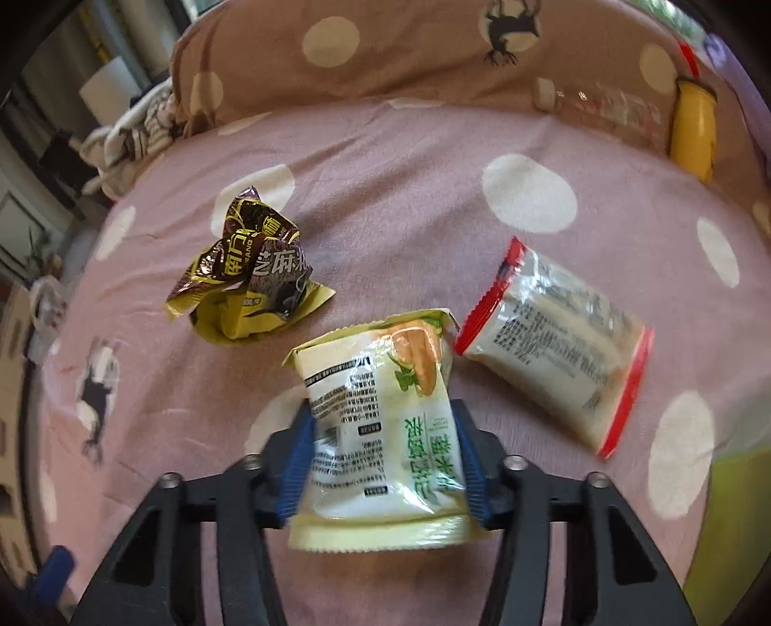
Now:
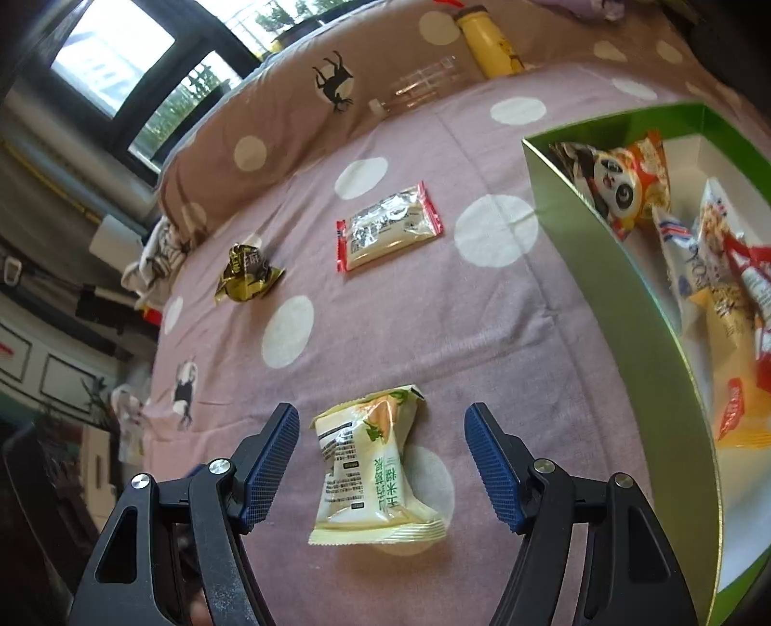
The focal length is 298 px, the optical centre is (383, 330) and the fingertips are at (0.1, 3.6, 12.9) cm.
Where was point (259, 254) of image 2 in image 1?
[296, 253]
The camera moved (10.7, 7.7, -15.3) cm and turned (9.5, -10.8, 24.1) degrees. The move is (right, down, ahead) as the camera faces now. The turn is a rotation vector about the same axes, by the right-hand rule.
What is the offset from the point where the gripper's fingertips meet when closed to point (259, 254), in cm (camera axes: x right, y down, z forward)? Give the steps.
Same point in image 1: (296, 253)
Lens distortion: too large to triangulate
Depth ≈ 27.8 cm
Right of the camera ≈ -12.6 cm
Down from the camera ≈ -7.8 cm
Offset = (right, down, depth) - fingertips = (-12.6, -7.8, 27.8) - (0.1, 3.6, 12.9) = (-12.7, -11.4, 14.9) cm
Would the fingertips close on that exact spot? no
